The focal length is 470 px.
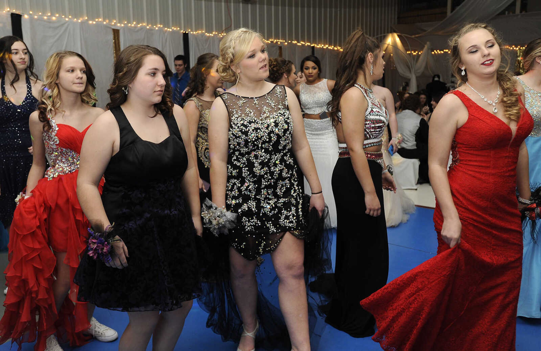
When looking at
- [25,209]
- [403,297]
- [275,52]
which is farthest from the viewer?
[275,52]

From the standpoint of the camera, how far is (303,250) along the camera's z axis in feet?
7.73

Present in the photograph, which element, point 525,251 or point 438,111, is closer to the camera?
point 438,111

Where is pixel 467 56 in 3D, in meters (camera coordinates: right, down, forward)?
(0.83, -0.50, 1.99)

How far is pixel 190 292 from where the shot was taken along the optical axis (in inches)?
78.3

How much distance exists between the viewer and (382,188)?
273 cm

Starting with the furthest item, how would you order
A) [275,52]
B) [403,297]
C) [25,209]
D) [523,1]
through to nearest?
[523,1] > [275,52] > [25,209] > [403,297]

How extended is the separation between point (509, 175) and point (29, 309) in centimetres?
244

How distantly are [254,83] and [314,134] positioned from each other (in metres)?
2.85

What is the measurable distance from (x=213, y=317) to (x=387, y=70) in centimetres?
1212

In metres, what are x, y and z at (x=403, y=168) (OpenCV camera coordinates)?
(2.00, -0.11, 7.11)

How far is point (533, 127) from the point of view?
2744 millimetres

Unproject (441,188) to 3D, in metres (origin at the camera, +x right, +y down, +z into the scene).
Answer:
(0.72, 0.05, 2.00)

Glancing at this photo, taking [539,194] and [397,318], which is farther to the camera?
[539,194]

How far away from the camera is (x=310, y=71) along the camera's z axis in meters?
5.04

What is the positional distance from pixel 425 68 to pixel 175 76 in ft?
26.3

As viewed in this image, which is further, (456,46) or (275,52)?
(275,52)

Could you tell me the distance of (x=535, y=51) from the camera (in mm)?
2812

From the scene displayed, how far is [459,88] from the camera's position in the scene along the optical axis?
6.75 feet

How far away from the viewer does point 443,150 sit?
6.59ft

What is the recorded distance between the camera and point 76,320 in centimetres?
258

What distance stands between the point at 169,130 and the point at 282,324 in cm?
128

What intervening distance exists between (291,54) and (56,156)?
342 inches
